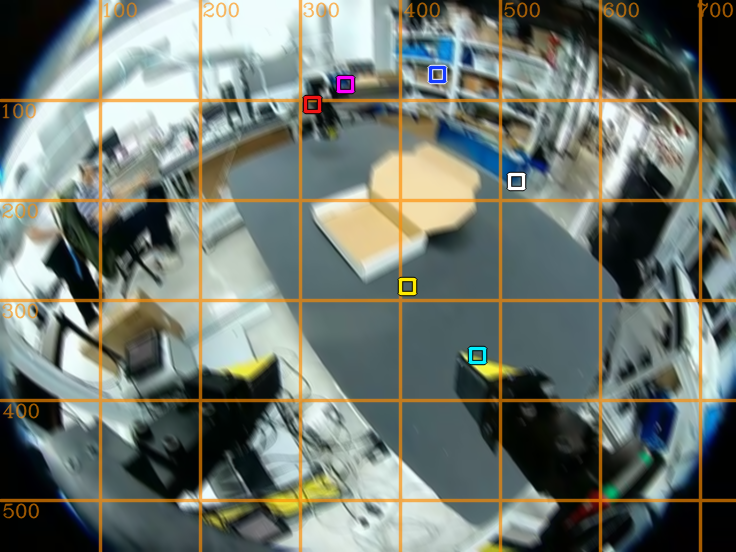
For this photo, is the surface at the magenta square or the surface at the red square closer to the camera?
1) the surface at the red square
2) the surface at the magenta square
1
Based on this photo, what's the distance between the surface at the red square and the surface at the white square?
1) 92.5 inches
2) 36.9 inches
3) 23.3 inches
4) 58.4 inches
1
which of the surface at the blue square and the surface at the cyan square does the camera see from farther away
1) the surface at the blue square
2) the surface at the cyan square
1
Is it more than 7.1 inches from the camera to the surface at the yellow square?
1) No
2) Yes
2
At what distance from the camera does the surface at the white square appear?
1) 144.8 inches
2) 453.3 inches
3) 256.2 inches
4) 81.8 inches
4
